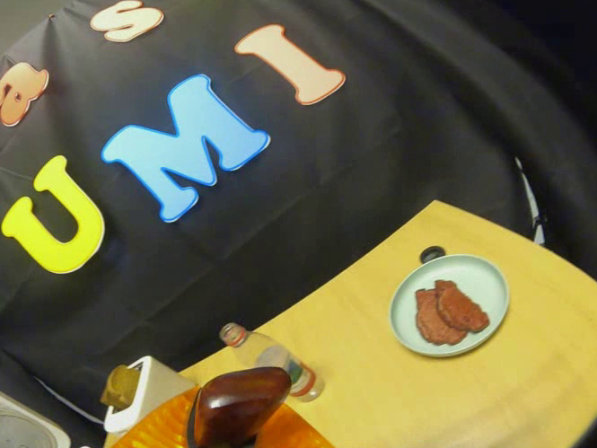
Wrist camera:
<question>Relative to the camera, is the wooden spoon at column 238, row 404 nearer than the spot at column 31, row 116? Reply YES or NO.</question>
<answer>YES</answer>
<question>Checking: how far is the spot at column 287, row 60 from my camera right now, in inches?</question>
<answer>24.8 in.</answer>
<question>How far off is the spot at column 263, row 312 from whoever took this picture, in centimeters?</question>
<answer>The camera is 71.8 cm from the spot at column 263, row 312.</answer>
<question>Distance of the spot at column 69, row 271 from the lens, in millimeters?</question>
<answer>Maybe 565 mm.</answer>
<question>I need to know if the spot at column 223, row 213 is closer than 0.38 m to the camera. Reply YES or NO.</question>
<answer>NO</answer>
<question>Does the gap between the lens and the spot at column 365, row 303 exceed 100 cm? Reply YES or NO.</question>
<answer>NO</answer>
